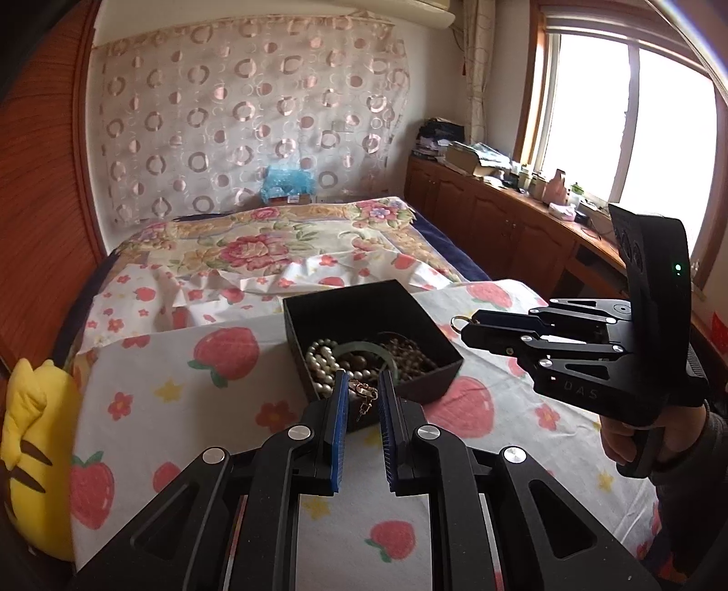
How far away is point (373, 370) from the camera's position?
0.809 feet

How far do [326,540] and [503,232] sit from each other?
1617mm

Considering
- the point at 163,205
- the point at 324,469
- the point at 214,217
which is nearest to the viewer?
the point at 324,469

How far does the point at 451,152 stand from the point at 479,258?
30.26 inches

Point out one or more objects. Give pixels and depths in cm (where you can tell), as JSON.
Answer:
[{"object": "floral bedspread", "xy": [272, 245], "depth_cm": 103.7}, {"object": "black open box", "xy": [436, 350], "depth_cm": 25.6}, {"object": "yellow plush toy", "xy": [32, 454]}, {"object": "ring", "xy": [458, 323]}, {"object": "pearl string", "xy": [321, 361]}, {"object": "pale green bangle", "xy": [364, 348]}]

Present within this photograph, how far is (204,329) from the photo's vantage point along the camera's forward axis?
29.5cm

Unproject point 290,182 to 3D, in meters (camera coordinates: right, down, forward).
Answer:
(-0.521, -0.898, 1.793)

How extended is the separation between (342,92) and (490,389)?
2060 millimetres

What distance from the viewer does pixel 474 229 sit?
5.296 ft

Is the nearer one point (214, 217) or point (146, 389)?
point (146, 389)

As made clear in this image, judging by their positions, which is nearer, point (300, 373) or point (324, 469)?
point (324, 469)

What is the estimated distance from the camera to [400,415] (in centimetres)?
9.0

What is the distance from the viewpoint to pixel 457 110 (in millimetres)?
1771

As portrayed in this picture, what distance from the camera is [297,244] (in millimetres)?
1056

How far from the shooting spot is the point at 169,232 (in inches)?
39.69

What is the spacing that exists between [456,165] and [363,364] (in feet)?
6.017

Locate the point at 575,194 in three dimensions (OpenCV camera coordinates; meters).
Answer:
(1.219, -0.659, 1.165)

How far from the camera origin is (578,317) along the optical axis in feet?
0.509
